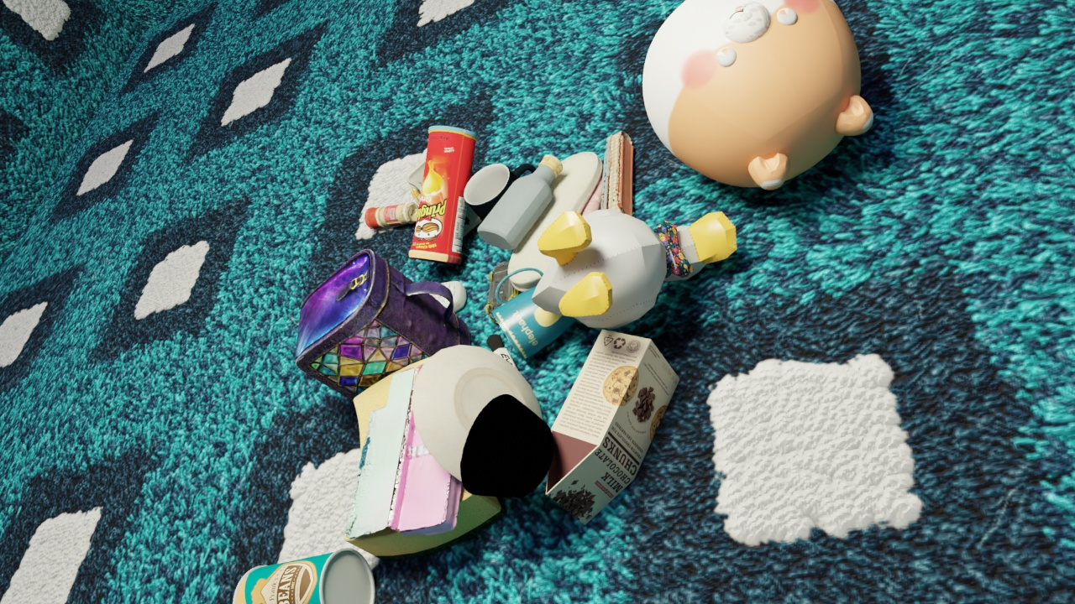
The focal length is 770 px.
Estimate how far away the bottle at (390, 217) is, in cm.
142.4
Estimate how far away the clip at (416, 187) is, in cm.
132.7
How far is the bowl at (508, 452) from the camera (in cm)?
85.8
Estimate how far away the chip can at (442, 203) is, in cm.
125.5
